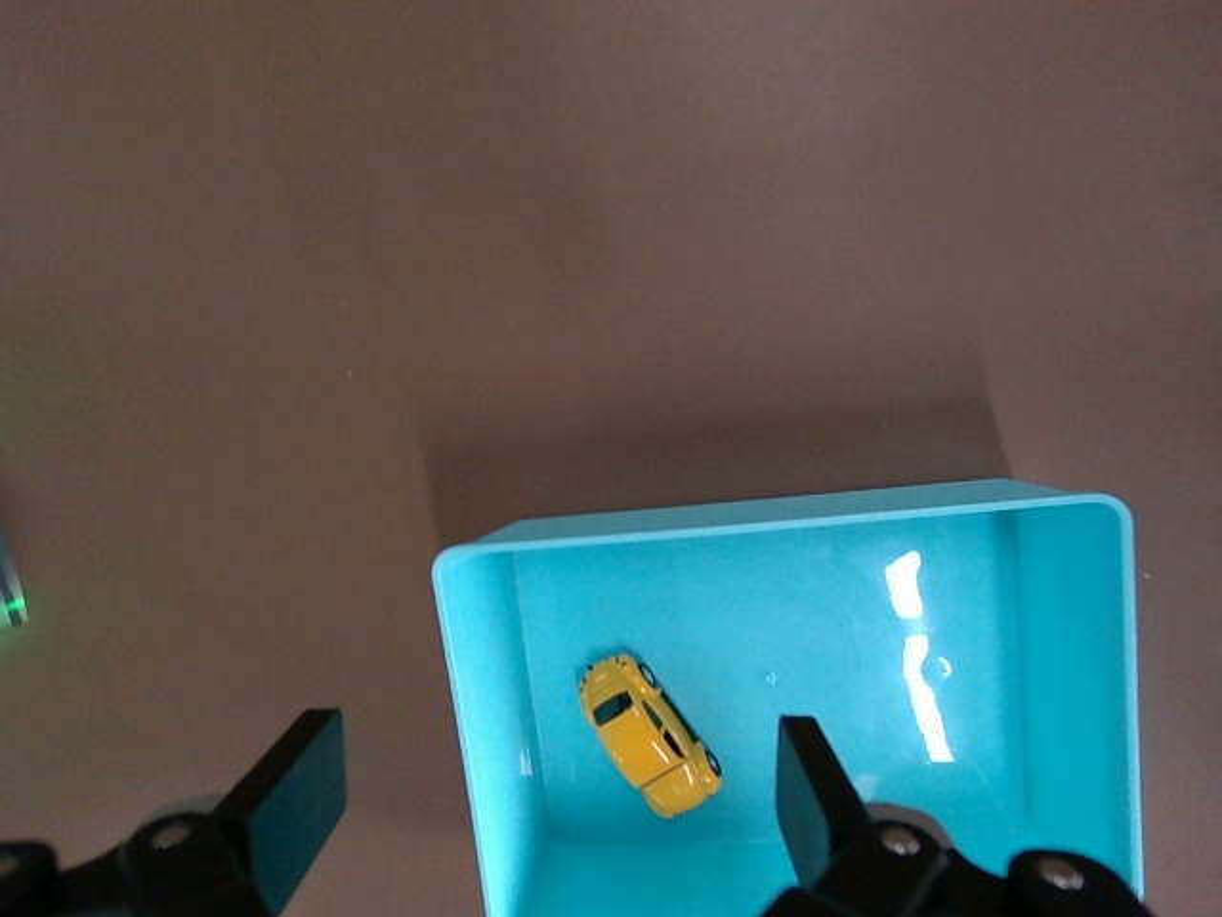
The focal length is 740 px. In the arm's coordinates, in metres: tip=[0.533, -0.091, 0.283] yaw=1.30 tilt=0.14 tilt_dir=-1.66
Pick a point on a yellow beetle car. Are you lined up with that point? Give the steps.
Yellow beetle car: pixel (650, 738)
Spot straight below the gripper: (644, 531)
Offset right in the picture ≈ -0.003 m
Offset up in the picture ≈ -0.141 m
Picture right, in the arm's axes = (cos(yaw), sin(yaw)) = (cos(1.30), sin(1.30)) = (0.267, 0.964)
Picture up, in the arm's axes = (-sin(yaw), cos(yaw)) = (-0.964, 0.267)
Move = offset right · picture right + offset up · picture up = -0.003 · (0.267, 0.964) + (-0.141) · (-0.964, 0.267) = (0.135, -0.041) m
Goal = tip + move = (0.533, -0.091) + (0.135, -0.041) = (0.668, -0.132) m
Distance to move = √(0.135² + (-0.041)²) = 0.141 m
Lined up (within 0.02 m)? 0.141 ≥ 0.02, so no
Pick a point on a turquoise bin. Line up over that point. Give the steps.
Turquoise bin: pixel (501, 767)
Spot straight below the gripper: (644, 531)
Offset right in the picture ≈ -0.085 m
Offset up in the picture ≈ -0.148 m
Picture right, in the arm's axes = (cos(yaw), sin(yaw)) = (cos(1.30), sin(1.30)) = (0.267, 0.964)
Picture up, in the arm's axes = (-sin(yaw), cos(yaw)) = (-0.964, 0.267)
Move = offset right · picture right + offset up · picture up = -0.085 · (0.267, 0.964) + (-0.148) · (-0.964, 0.267) = (0.120, -0.121) m
Goal = tip + move = (0.533, -0.091) + (0.120, -0.121) = (0.653, -0.212) m
Distance to move = √(0.120² + (-0.121)²) = 0.170 m
Lined up before the move (within 0.02 m)? 0.170 ≥ 0.02, so no
